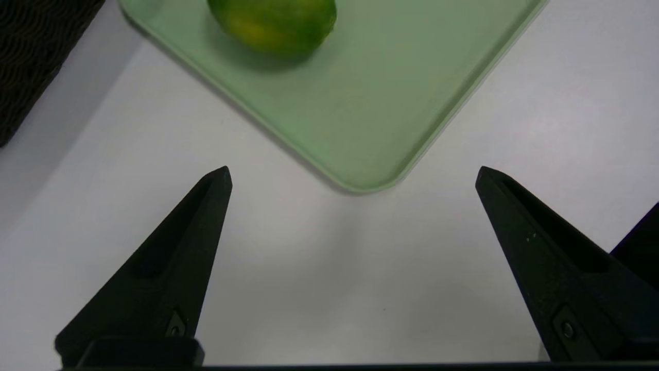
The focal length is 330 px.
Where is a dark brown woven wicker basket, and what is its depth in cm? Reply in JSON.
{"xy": [44, 24], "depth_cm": 23.6}
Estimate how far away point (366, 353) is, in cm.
24.3
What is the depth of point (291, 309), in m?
0.251
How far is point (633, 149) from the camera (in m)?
0.217
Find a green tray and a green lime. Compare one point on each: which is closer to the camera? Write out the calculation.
Green tray: pixel (358, 104), depth ~ 24.0 cm
Green lime: pixel (282, 27), depth ~ 19.6 cm
Comparison: 19.6 < 24.0
Closer: green lime
